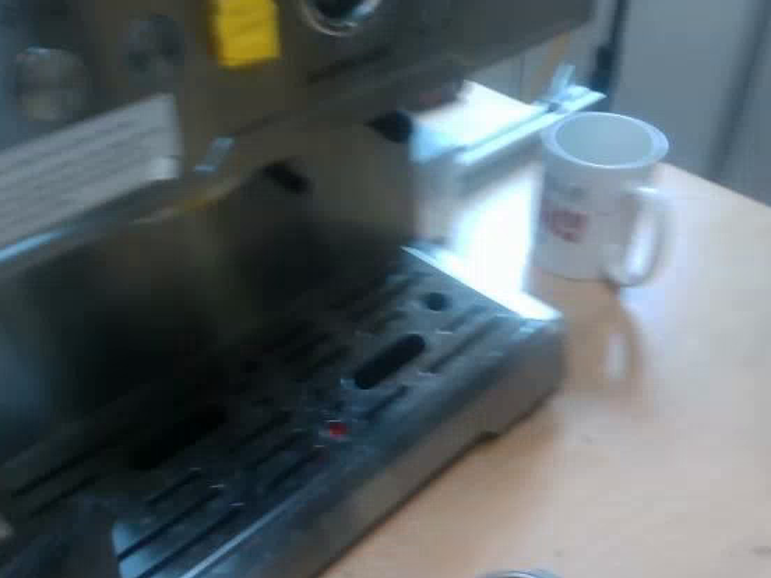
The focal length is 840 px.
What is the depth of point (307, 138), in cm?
29.3
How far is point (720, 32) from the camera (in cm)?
148.5
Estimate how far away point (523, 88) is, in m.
0.90
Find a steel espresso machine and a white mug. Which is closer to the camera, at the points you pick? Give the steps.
Steel espresso machine: pixel (225, 358), depth ~ 46.2 cm
White mug: pixel (576, 229), depth ~ 59.5 cm
Compare the depths: 46.2 < 59.5
Closer: steel espresso machine
